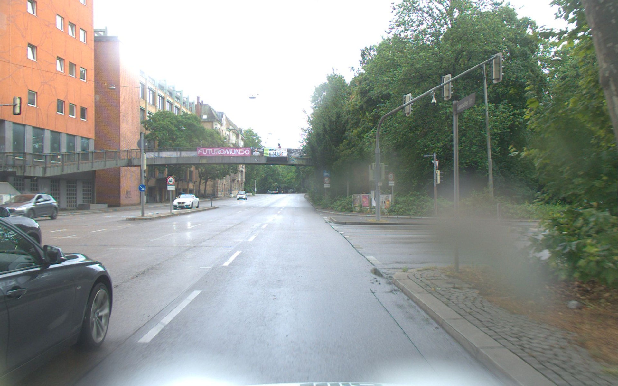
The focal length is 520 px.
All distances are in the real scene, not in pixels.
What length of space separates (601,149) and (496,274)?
9.50ft

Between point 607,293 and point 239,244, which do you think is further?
point 239,244

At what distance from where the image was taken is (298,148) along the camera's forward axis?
60430mm

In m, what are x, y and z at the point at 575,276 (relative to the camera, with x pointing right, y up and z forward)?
(3.57, -1.13, 7.10)

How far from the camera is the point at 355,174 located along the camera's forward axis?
4756 cm

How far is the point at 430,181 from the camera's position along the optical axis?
4190 cm

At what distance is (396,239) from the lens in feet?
59.6

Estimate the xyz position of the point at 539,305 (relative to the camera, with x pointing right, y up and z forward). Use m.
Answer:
(2.89, -1.41, 6.66)

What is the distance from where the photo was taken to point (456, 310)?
6.52 m

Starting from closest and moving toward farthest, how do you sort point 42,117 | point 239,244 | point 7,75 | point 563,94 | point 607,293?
point 607,293, point 563,94, point 239,244, point 7,75, point 42,117

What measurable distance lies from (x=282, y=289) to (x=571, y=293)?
4.32 meters

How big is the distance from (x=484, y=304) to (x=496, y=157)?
1592 inches

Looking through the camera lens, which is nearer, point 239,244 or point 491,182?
point 239,244

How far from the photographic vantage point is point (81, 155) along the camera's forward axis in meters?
53.7

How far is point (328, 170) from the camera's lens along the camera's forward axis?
1944 inches

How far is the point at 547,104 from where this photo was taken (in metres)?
9.46

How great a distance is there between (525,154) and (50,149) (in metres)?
48.8

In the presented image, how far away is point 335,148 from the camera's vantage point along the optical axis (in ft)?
159

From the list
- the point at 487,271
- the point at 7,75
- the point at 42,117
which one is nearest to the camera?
the point at 487,271

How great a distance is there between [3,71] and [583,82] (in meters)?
45.4

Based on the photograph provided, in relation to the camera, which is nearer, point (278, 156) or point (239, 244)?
point (239, 244)

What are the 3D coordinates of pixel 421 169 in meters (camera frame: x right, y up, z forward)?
(8.84, 1.64, 42.94)

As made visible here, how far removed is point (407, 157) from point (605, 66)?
38.5 m
